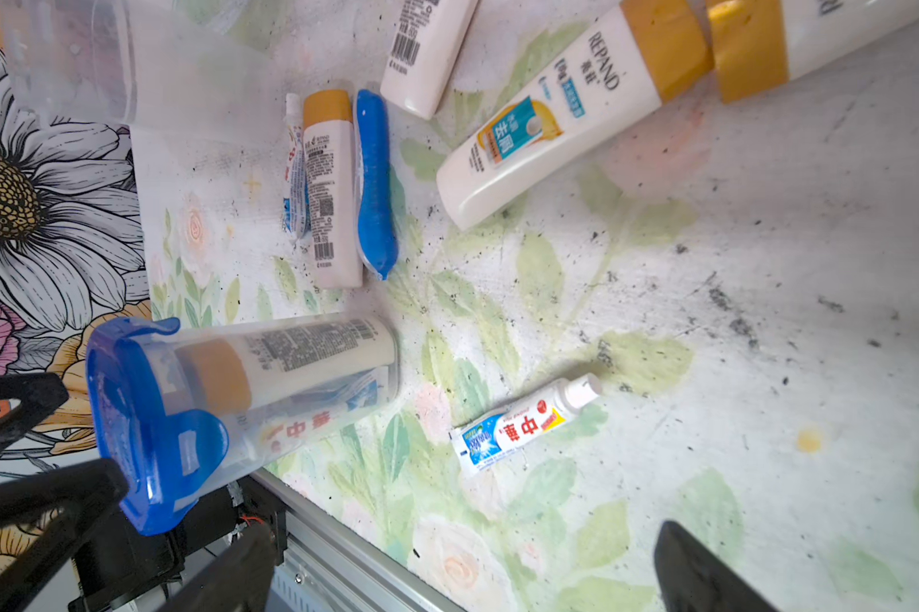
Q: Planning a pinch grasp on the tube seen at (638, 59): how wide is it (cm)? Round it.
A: ~4 cm
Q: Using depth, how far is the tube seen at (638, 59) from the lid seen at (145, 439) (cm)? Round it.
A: ~23 cm
